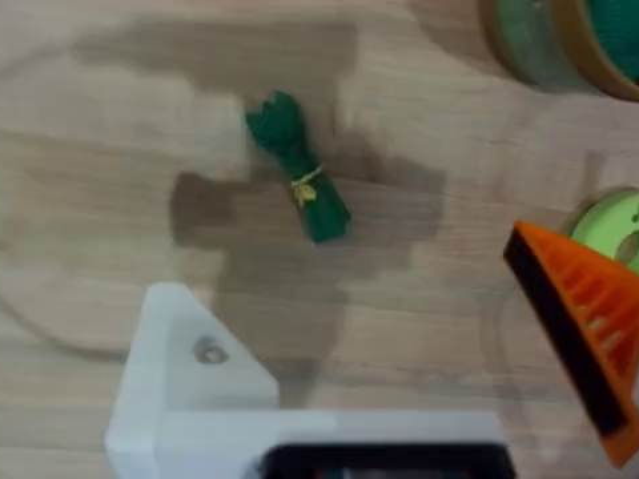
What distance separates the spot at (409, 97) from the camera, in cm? About 34.5 centimetres
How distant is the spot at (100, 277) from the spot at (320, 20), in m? About 0.225 metres
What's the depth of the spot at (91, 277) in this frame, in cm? About 31.1 centimetres
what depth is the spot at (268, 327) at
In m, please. About 0.346 metres
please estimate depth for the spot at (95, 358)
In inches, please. About 12.6 inches
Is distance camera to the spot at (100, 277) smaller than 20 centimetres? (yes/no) No
